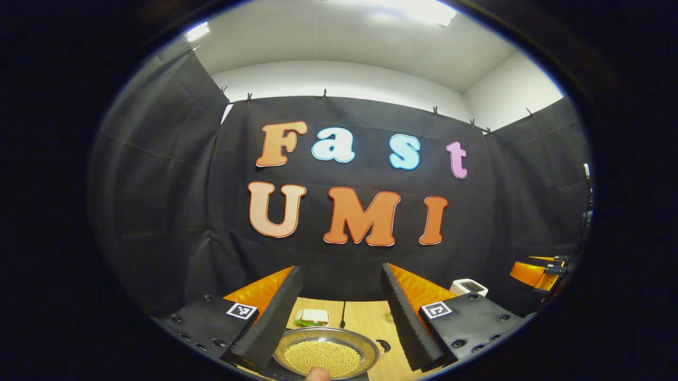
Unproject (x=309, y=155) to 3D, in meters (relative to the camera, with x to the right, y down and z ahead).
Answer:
(-0.155, -0.225, 0.881)

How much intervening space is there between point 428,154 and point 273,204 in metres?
0.939

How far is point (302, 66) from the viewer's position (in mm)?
1082

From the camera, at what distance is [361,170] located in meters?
0.867

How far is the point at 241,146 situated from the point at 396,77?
1446 mm

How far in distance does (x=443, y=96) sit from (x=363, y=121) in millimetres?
1072

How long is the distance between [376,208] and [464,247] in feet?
2.208

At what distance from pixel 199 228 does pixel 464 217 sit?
1470 millimetres

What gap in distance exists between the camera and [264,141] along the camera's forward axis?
35.47 inches

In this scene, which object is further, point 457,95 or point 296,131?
point 457,95

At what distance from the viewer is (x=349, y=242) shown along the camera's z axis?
0.768 m

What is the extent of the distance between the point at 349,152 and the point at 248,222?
69.1cm

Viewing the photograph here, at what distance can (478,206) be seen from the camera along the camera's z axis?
0.836 meters

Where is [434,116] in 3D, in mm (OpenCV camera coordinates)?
(716, -643, 992)

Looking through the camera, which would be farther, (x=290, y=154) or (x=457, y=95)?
(x=457, y=95)

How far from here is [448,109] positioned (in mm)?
1130

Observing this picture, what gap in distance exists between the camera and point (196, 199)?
0.623 meters

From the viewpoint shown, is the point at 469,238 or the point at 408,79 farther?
the point at 408,79

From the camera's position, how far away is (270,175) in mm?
851

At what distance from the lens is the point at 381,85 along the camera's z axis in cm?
111.1

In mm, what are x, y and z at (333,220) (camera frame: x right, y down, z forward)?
(-23, 153, 793)
